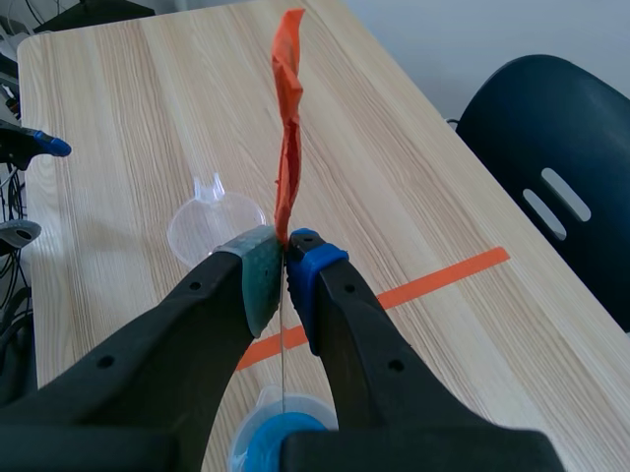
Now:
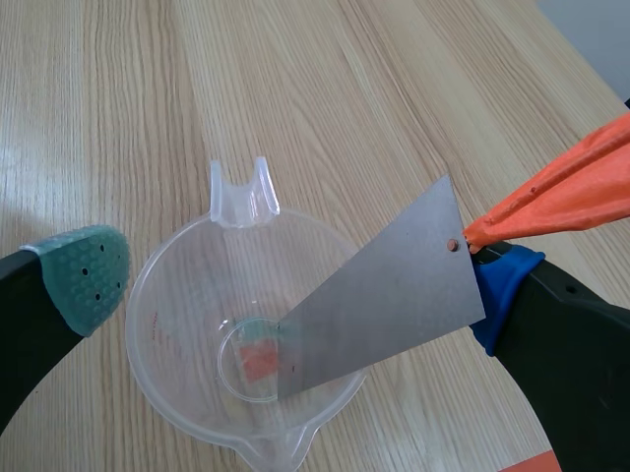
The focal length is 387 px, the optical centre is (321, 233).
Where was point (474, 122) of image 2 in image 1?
[345, 139]
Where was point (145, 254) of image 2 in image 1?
[166, 230]
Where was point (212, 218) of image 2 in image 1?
[196, 198]
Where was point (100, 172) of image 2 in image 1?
[136, 193]
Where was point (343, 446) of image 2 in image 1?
hidden
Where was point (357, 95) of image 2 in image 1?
[275, 133]
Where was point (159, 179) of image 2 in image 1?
[168, 192]
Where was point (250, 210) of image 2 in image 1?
[212, 195]
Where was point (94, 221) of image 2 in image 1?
[138, 217]
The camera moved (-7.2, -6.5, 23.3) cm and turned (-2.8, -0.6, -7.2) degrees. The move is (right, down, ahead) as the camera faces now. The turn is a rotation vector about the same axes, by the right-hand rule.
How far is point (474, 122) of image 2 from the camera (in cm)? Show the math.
Match in image 1: (345, 139)
Lens distortion: small
With the camera's turn undone = (345, 139) rotated by (2.8, 0.6, 7.2) degrees = (362, 123)
Disparity in x = 362 − 474 = -112 px
Pixels from centre = 362 − 321 = 41 px
Depth = (focal length × move right − pixels from centre × move ahead) ÷ disparity = (387 × (-7.2) − 41 × 23.3) ÷ (-112) = (-2786.4 − 955.3) ÷ (-112) = -3741.7 ÷ (-112) = 33.4 cm
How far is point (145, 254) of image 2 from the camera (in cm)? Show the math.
Match in image 1: (166, 230)
Lens distortion: small
With the camera's turn undone = (166, 230) rotated by (2.8, 0.6, 7.2) degrees = (173, 192)
Disparity in y = 192 − 254 = -62 px
Pixels from centre = 192 − 233 = -41 px
Depth = (focal length × move down − pixels from centre × move ahead) ÷ disparity = (387 × (-6.5) − (-41) × 23.3) ÷ (-62) = (-2515.5 − (-955.3)) ÷ (-62) = -1560.2 ÷ (-62) = 25.2 cm
